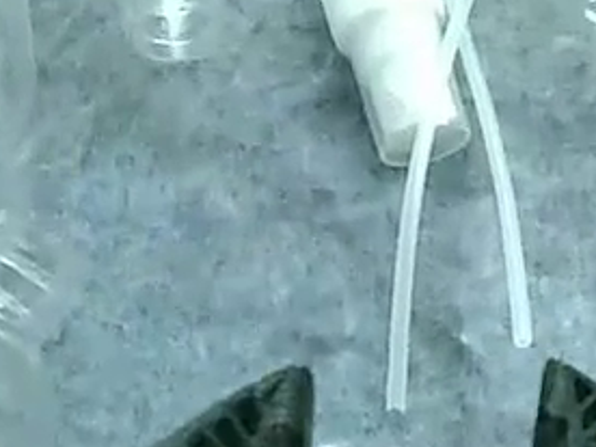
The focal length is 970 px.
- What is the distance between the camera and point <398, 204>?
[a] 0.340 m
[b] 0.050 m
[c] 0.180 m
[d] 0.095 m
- c
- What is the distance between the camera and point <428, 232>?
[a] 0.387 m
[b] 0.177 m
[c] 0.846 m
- b
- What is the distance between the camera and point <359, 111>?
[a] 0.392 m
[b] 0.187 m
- b
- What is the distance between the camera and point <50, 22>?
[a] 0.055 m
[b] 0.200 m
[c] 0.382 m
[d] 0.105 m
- b
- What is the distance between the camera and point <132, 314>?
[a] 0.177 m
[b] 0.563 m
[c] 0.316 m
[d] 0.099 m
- a
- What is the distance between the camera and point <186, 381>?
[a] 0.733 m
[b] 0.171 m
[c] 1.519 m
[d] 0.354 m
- b
